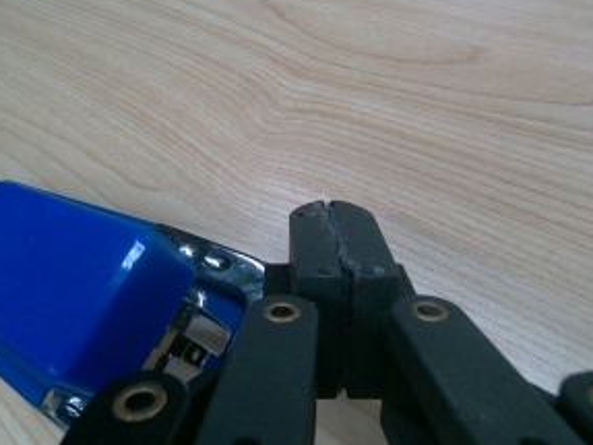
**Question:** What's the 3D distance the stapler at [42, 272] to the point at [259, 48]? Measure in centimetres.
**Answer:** 12.1 centimetres

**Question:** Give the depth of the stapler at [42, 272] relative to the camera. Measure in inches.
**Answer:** 3.8 inches

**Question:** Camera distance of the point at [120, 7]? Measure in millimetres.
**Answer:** 225 millimetres

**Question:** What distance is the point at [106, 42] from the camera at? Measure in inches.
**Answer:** 8.3 inches

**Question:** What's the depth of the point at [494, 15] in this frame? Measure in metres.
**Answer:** 0.153 metres

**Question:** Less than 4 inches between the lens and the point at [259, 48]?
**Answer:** nope

